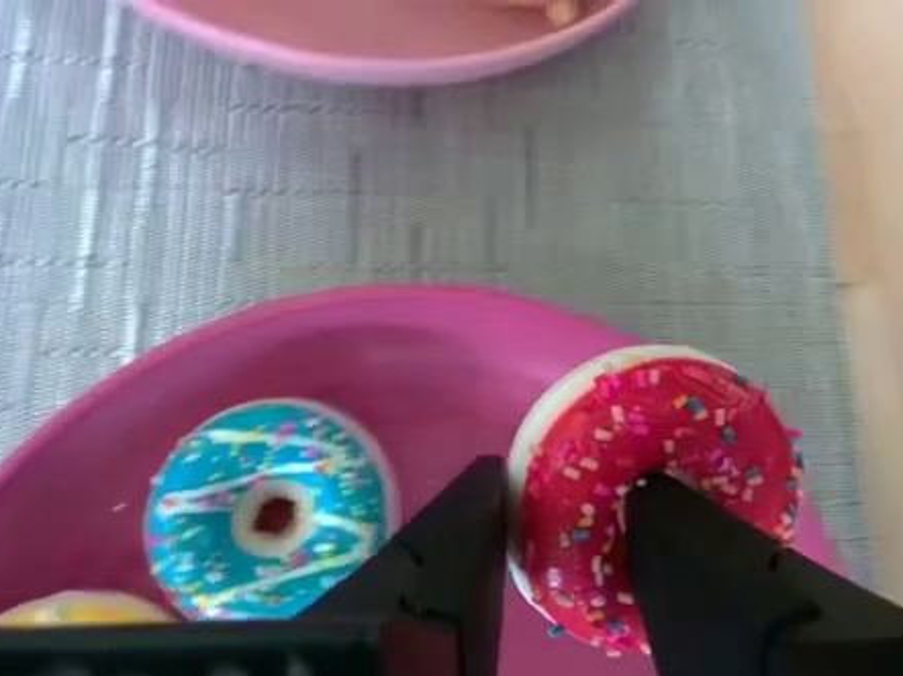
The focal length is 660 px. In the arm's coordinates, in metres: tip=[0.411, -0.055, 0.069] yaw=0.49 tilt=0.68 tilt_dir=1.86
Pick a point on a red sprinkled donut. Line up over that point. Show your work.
Red sprinkled donut: pixel (589, 476)
Spot straight below the gripper: (575, 489)
Error right in the image ~ -0.003 m
Error up in the image ~ -0.001 m
Image right, in the arm's axes = (cos(yaw), sin(yaw)) = (cos(0.49), sin(0.49)) = (0.882, 0.471)
Image up, in the arm's axes = (-sin(yaw), cos(yaw)) = (-0.471, 0.882)
Move = error right * image right + error up * image up = -0.003 * (0.882, 0.471) + (-0.001) * (-0.471, 0.882) = (-0.002, -0.002) m
New position = tip + move = (0.411, -0.055) + (-0.002, -0.002) = (0.409, -0.057) m
Distance to move = sqrt((-0.002)**2 + (-0.002)**2) = 0.003 m
Lined up already (within 0.02 m)? 0.003 < 0.02, so yes
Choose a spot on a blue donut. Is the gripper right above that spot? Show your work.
Blue donut: pixel (270, 507)
Spot straight below the gripper: (575, 489)
Error right in the image ~ -0.055 m
Error up in the image ~ 0.000 m
Image right, in the arm's axes = (cos(yaw), sin(yaw)) = (cos(0.49), sin(0.49)) = (0.882, 0.471)
Image up, in the arm's axes = (-sin(yaw), cos(yaw)) = (-0.471, 0.882)
Move = error right * image right + error up * image up = -0.055 * (0.882, 0.471) + 0.000 * (-0.471, 0.882) = (-0.049, -0.026) m
New position = tip + move = (0.411, -0.055) + (-0.049, -0.026) = (0.362, -0.081) m
Distance to move = sqrt((-0.049)**2 + (-0.026)**2) = 0.055 m
Lined up (within 0.02 m)? 0.055 >= 0.02, so no
